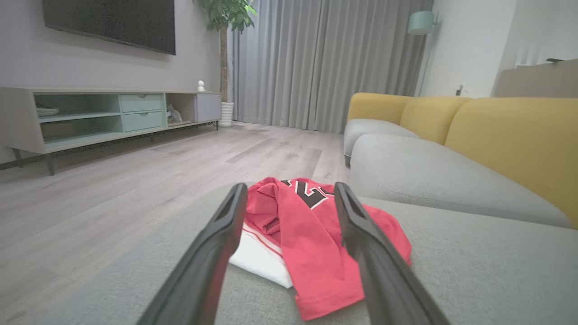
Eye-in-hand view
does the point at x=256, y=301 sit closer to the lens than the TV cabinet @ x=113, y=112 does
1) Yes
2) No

1

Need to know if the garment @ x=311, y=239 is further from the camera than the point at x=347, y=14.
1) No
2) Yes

1

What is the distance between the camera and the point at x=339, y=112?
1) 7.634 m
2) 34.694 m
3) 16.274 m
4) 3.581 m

4

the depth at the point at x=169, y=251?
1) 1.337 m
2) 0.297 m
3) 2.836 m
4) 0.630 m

2

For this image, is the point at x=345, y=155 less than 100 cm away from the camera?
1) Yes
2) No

2

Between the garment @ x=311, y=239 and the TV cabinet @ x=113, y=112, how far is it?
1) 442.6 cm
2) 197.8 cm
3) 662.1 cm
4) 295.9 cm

2

